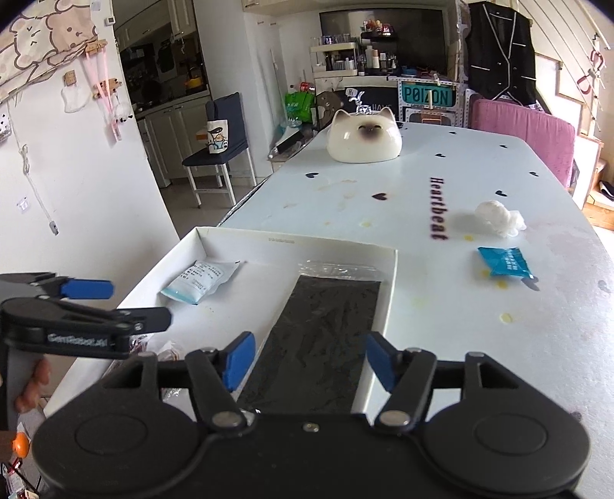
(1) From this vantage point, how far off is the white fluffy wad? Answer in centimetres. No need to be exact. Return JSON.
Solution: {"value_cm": 35}
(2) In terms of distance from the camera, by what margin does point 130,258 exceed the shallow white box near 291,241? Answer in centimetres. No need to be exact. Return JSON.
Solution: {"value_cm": 83}
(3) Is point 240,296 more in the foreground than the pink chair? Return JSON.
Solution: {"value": true}
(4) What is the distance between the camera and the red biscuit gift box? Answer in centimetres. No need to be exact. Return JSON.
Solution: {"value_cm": null}
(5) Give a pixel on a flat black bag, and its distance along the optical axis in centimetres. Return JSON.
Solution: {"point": [318, 334], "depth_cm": 27}
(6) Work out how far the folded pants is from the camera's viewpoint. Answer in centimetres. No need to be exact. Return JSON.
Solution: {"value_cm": null}
